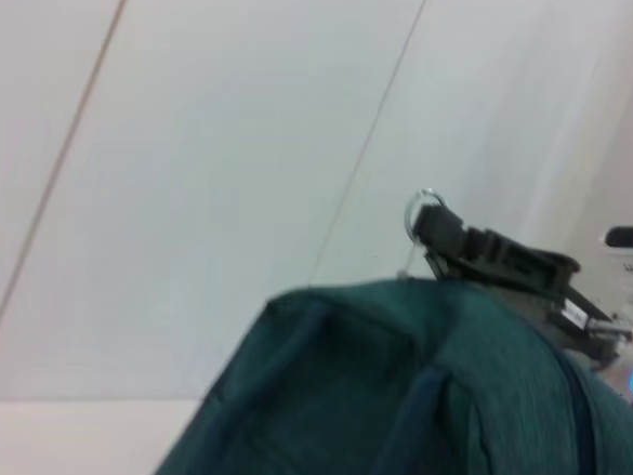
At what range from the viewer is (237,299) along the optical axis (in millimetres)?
668

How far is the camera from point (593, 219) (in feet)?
4.846

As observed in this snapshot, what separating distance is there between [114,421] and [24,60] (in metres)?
0.293

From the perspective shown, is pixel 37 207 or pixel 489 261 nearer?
pixel 489 261

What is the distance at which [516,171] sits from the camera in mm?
1110

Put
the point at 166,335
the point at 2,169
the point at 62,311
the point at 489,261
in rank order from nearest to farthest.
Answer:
the point at 489,261 → the point at 2,169 → the point at 62,311 → the point at 166,335

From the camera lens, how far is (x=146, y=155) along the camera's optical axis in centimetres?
51.6

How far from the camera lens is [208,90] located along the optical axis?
0.539 m

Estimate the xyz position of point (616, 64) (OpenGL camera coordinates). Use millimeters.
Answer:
(574, 332, -1293)

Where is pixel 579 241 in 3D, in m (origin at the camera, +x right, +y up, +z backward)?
(0.585, -0.010, -1.494)

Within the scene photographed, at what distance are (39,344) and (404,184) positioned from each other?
0.493 meters

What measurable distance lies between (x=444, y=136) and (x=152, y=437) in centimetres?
54.1

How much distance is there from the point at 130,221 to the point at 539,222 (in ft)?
3.167

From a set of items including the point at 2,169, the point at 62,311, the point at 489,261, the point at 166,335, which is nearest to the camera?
the point at 489,261

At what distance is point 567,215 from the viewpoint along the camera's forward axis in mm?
1422

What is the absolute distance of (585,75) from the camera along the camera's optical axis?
1188 millimetres

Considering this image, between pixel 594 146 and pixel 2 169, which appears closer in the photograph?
pixel 2 169

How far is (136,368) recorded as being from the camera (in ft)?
1.945

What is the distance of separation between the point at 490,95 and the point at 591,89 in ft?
1.333

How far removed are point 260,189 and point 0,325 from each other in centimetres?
26.0

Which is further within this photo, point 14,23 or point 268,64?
point 268,64

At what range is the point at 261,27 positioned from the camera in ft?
1.831

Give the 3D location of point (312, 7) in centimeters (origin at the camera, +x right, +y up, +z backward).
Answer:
(-0.4, 20.7, -59.7)
